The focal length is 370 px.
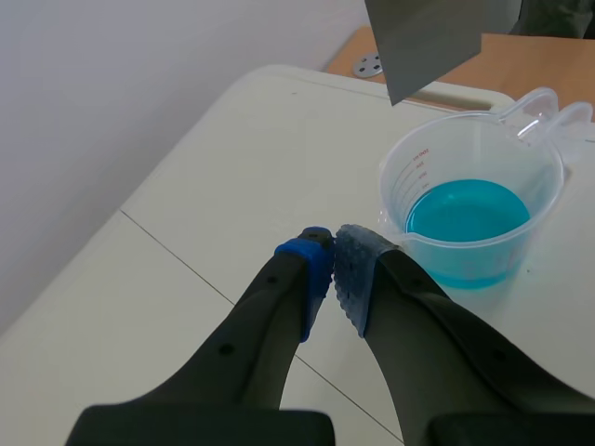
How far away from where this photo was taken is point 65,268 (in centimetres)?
43.4

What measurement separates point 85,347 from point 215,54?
1.632 feet

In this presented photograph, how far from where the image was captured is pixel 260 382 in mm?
70

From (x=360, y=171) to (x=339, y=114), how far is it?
86mm

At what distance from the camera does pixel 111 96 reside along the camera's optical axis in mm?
526

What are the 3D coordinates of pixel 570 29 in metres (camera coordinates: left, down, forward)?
(-0.757, -0.566, 1.017)

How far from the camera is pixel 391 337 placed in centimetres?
9.5

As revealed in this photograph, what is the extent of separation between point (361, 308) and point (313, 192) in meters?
0.245

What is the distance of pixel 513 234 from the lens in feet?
0.611

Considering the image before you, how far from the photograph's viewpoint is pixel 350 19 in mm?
838

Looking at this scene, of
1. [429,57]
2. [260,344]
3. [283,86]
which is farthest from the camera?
[283,86]

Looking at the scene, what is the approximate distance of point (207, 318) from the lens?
0.322 meters

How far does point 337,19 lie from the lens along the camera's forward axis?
0.805m

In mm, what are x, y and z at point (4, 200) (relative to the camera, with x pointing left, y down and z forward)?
(392, -40, 478)

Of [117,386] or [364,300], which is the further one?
[117,386]

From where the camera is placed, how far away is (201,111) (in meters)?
0.641

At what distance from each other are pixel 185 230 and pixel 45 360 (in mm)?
192

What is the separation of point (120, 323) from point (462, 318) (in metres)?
0.359

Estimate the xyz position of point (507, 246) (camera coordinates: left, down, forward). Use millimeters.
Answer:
(-112, 9, 197)

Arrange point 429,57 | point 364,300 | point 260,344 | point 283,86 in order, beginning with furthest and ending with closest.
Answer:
point 283,86 > point 429,57 > point 364,300 > point 260,344

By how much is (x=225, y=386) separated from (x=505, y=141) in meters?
0.233

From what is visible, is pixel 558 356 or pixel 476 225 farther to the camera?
pixel 476 225

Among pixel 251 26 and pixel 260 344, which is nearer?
pixel 260 344
